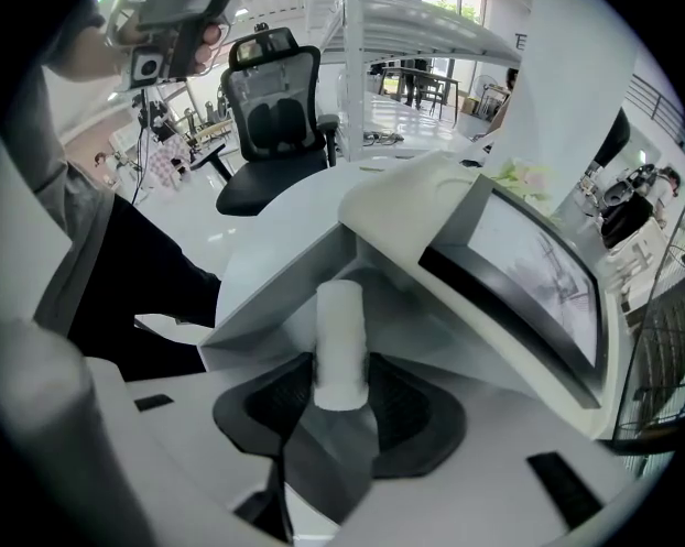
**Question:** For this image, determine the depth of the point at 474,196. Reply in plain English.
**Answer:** The depth at the point at 474,196 is 8.8 cm.

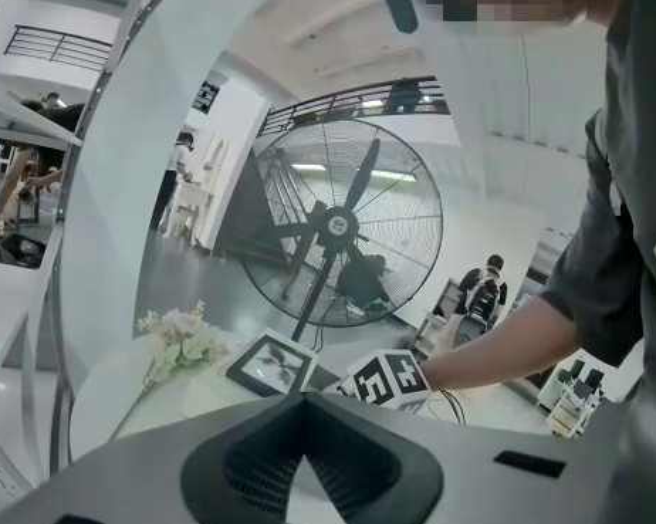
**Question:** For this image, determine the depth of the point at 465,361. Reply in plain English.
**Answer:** The depth at the point at 465,361 is 26.4 cm.

